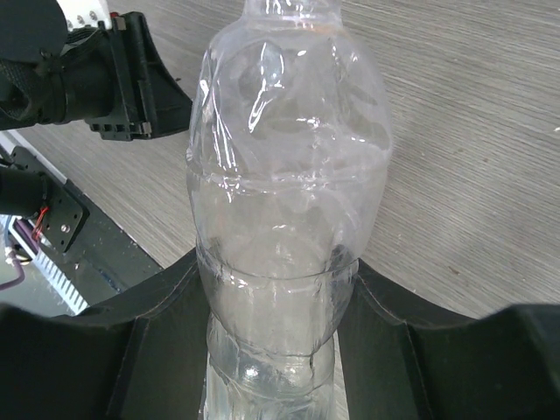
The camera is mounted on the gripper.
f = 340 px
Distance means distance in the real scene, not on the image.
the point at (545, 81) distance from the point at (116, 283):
18.0 inches.
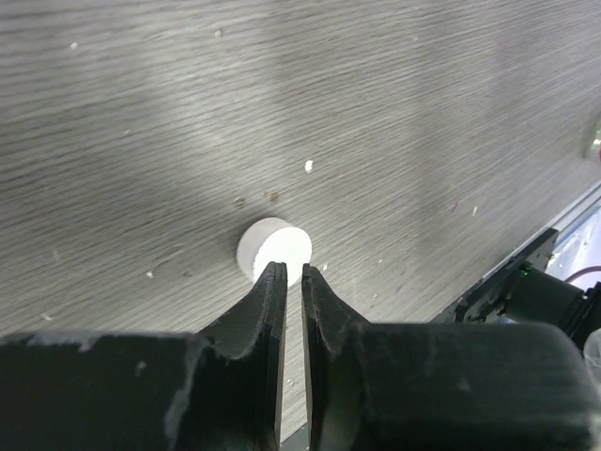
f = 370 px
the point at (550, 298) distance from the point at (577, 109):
7.3 inches.
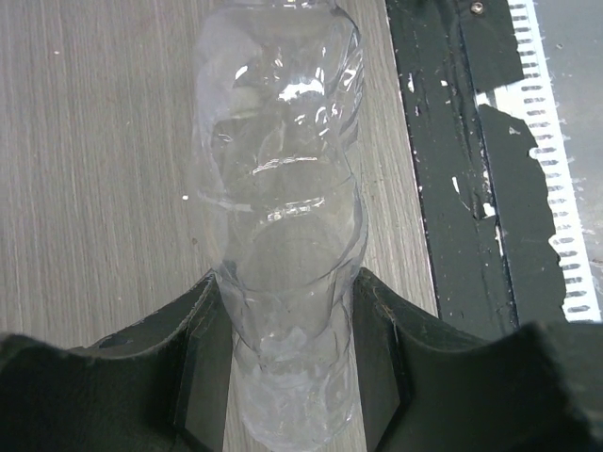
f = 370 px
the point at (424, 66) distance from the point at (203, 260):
9.7 inches.
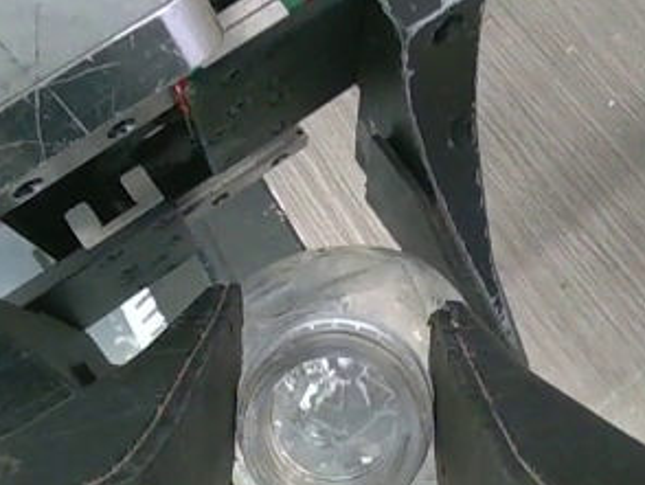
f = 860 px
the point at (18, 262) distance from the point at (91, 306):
16.0 inches.
